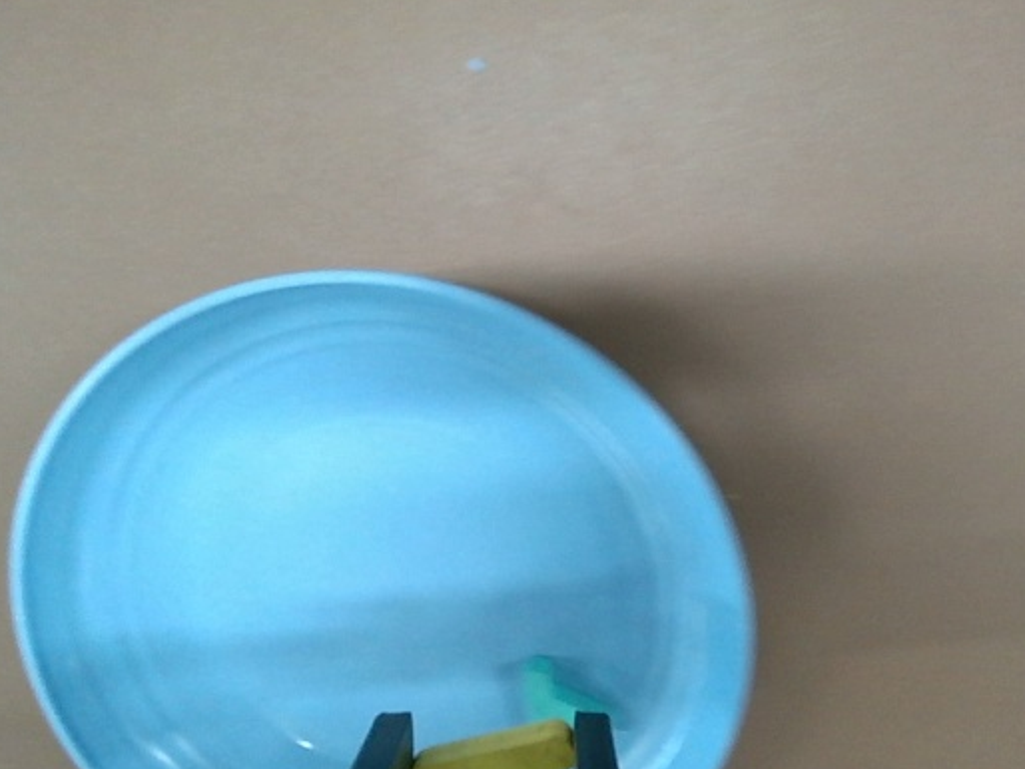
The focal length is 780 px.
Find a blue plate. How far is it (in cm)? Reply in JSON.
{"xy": [194, 497], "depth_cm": 21.0}
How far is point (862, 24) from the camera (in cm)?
17.7
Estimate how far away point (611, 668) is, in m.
0.220
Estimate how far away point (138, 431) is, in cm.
20.0
